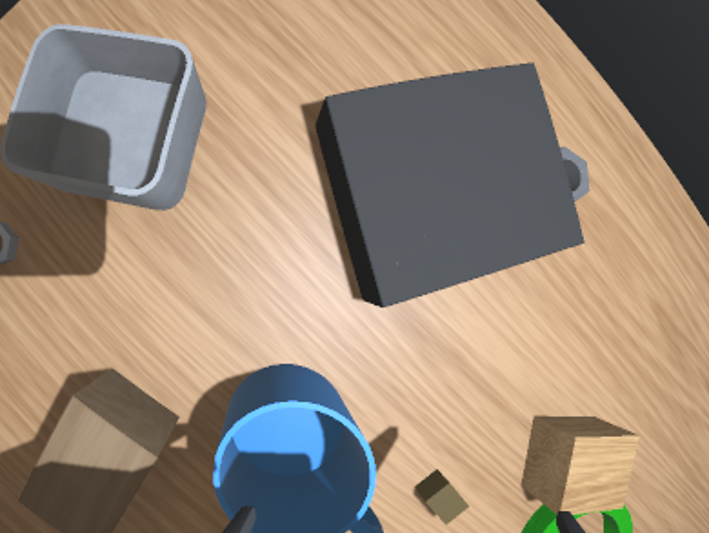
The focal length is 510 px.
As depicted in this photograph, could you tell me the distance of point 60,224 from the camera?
0.996ft

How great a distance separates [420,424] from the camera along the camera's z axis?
34.4cm

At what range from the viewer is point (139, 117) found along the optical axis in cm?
30.9

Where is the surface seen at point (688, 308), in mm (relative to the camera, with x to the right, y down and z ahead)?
(296, 38, 386)

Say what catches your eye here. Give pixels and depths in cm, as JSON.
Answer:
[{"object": "bin", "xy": [106, 115], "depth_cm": 30.5}, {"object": "mug", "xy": [295, 461], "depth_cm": 32.5}, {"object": "box", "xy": [446, 179], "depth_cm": 28.2}, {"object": "block", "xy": [440, 497], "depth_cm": 31.9}]

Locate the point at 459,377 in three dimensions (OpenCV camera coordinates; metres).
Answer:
(0.073, 0.078, 0.349)

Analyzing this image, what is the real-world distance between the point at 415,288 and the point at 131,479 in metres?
0.187

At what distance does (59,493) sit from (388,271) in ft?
0.733

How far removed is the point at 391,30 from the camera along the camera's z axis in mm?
341

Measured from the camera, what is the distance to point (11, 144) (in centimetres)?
23.8

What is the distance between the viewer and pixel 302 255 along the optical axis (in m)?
0.331

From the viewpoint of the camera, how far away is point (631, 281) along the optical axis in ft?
1.229

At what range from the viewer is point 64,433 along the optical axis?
23.2cm
